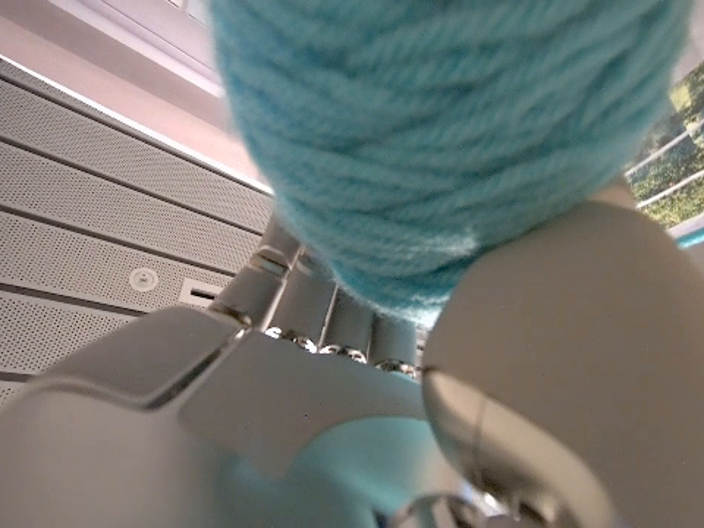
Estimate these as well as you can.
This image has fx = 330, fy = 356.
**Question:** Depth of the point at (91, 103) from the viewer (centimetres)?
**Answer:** 55.4 cm

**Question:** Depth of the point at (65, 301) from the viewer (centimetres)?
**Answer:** 99.2 cm

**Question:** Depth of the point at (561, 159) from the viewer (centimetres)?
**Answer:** 6.0 cm

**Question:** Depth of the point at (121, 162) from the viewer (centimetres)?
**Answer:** 124.1 cm

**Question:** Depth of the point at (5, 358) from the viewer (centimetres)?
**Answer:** 87.9 cm

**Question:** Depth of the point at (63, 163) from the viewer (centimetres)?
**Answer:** 113.7 cm

